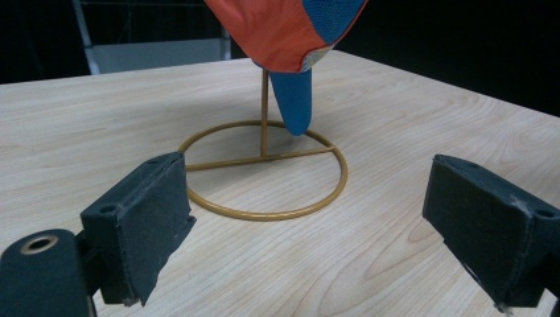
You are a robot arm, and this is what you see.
Quick check: how far is the surface at 115,124 from the pale wooden table located at 408,124? -> 354 millimeters
Estimate the true distance between the surface at 388,185 and the surface at 62,155. -> 295 millimeters
For this image, determine the depth of the pale wooden table located at 408,124. -> 373 millimeters
depth from camera for the surface at 62,155 -> 258 millimeters
From the camera, how far is the surface at 38,206? -> 203 millimeters
Distance from camera: which is greater, the surface at 474,95 or the surface at 115,124? -> the surface at 474,95
Is distance camera to the surface at 530,178 smaller than 400 millimeters? -> yes
Is the surface at 414,83 at a shallower depth than the surface at 388,185? -> no
